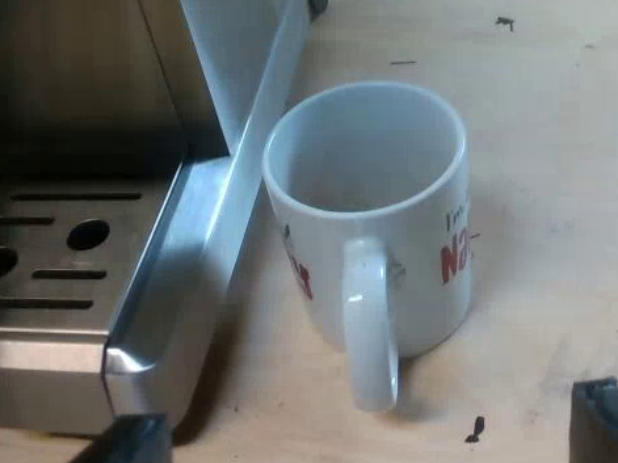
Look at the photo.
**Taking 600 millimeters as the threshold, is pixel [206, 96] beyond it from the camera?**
nope

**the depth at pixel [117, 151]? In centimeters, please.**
roughly 40.0 centimeters

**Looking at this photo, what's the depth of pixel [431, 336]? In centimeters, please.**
roughly 34.9 centimeters

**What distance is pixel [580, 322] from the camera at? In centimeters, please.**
roughly 35.3 centimeters

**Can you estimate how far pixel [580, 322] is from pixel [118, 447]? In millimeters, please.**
roughly 290 millimeters

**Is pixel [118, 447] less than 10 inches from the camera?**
yep

